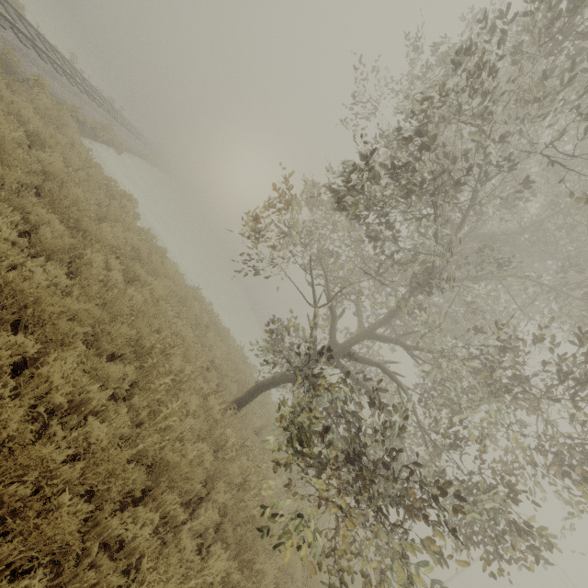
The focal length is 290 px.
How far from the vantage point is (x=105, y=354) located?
5.32 metres

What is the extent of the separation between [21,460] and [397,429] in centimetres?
444

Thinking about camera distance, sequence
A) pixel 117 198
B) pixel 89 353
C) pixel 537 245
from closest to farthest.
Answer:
pixel 89 353 → pixel 537 245 → pixel 117 198

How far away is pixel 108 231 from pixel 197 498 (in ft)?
22.0

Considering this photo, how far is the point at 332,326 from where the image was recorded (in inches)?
375

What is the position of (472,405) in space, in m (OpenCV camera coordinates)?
(3.94, 2.46, 6.48)

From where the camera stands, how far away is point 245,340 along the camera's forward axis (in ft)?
84.2

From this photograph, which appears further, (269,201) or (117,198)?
(117,198)

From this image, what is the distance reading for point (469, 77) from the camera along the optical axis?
4629 mm

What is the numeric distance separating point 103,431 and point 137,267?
5712 mm

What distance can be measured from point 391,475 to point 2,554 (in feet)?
14.2

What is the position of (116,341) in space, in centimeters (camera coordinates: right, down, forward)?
(-333, 89, 551)

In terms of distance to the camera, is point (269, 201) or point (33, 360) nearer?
point (33, 360)

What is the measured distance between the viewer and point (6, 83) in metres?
7.87

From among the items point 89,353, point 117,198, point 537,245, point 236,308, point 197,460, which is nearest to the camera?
point 89,353

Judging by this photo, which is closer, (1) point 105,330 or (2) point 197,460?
(1) point 105,330

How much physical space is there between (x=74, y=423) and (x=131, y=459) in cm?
126

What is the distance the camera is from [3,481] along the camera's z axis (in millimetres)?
2830

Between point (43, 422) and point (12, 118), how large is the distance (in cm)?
746

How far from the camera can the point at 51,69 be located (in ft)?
39.8

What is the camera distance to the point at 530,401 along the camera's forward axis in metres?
5.37

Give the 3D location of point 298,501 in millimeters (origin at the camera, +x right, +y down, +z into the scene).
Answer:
(65, 3237, 4594)

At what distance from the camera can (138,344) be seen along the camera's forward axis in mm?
6418
